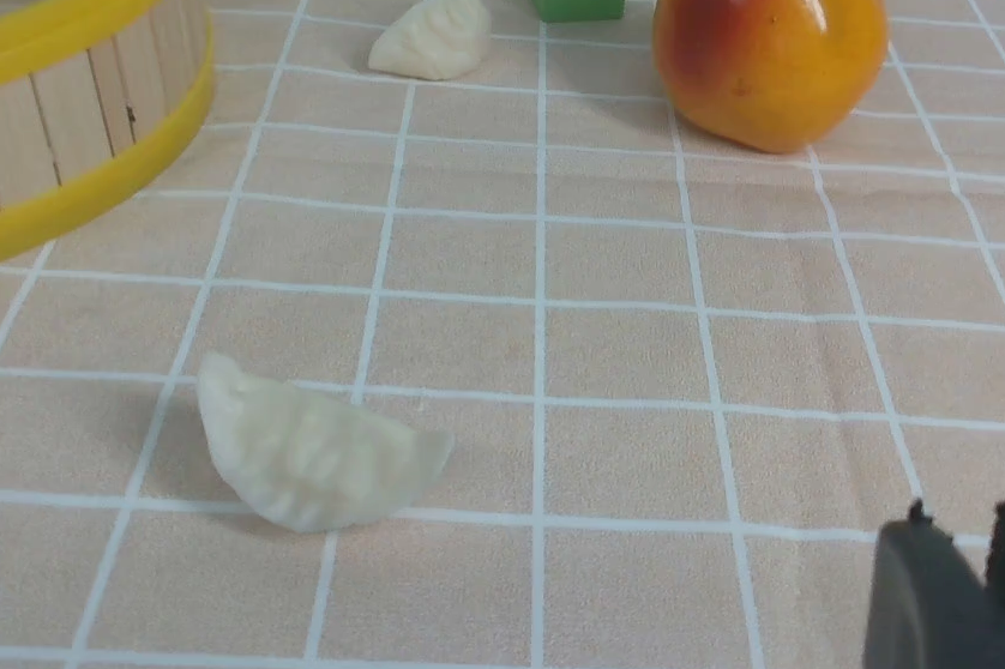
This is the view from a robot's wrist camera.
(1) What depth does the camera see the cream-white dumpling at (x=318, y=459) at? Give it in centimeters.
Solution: 25.4
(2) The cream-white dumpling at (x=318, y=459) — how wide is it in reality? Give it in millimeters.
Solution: 32
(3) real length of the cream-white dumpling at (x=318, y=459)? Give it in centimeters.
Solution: 5.3
